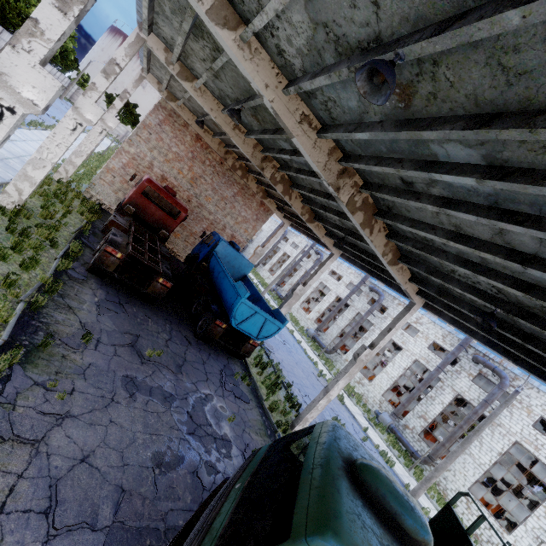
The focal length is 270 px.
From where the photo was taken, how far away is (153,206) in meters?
15.1

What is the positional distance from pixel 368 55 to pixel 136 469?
8.39 meters

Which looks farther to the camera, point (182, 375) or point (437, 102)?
point (182, 375)

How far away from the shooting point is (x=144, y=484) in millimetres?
5477

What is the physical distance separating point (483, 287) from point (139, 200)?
15406mm

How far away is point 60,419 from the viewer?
17.4ft

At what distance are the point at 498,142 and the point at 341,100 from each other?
2.89m

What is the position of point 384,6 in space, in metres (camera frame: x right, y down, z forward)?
(1.33, -3.18, 3.26)

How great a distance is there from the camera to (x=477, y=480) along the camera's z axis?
66.7 ft

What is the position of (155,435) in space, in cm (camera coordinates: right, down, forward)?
(-283, 392, 659)

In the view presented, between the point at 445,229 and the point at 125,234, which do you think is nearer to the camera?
the point at 445,229

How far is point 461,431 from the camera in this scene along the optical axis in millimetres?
21406

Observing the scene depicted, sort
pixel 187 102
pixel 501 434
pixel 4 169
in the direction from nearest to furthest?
pixel 4 169 < pixel 187 102 < pixel 501 434

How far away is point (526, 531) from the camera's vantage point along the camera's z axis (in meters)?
17.6

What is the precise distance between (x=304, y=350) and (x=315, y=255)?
2285cm

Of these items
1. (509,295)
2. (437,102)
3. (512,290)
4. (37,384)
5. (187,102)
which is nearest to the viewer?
(437,102)

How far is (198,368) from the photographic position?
1037cm

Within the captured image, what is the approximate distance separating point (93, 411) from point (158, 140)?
16.3 meters

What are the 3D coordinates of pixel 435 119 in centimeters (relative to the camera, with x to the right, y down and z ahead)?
(246, -233, 412)

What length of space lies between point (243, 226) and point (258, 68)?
16.1 metres

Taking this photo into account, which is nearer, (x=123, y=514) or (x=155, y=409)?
(x=123, y=514)

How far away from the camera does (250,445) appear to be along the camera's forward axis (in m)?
8.78

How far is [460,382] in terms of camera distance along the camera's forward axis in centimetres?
2411
